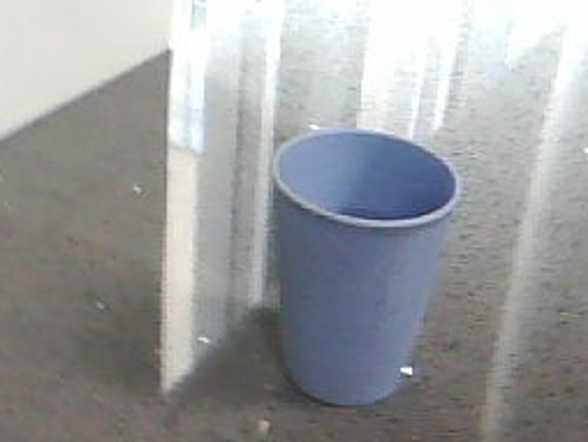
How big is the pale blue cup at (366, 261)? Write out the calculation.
True size ≈ 12.5 cm
Opposite edges: (366, 130), (366, 403)
Size in pixels = 403 − 130 = 273 px
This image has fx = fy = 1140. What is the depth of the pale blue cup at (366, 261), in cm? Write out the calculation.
Distance from the camera = focal length × true size ÷ size in pixels = 1140 × 12.5 ÷ 273 = 52.2 cm
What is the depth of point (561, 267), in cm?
65.9
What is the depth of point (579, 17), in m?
1.018
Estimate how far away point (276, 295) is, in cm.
59.2
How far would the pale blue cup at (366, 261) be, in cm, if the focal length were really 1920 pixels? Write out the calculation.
Distance from the camera = focal length × true size ÷ size in pixels = 1920 × 12.5 ÷ 273 = 87.9 cm
